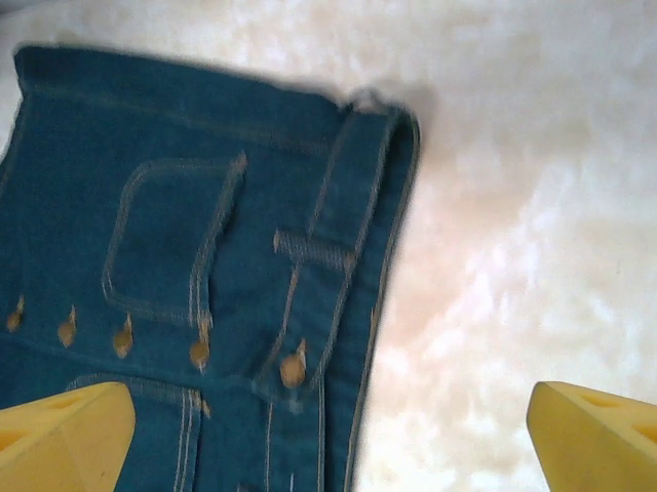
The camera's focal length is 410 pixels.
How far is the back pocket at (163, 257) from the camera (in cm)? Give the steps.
Actual size: about 13.4 cm
Opposite edges: (149, 318), (188, 160)
Size in pixels = sqrt((188 - 149)^2 + (318 - 160)^2) = 163 px
Depth = focal length * actual size / size in pixels = 410 * 13.4 / 163 = 33.7 cm
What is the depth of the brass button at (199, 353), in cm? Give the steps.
Actual size: about 2.0 cm
Opposite edges: (199, 340), (199, 368)
Size in pixels = 368 - 340 = 28 px
Depth = focal length * actual size / size in pixels = 410 * 2.0 / 28 = 29.3 cm
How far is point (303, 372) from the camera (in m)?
0.268
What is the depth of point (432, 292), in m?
0.260
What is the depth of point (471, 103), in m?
0.275
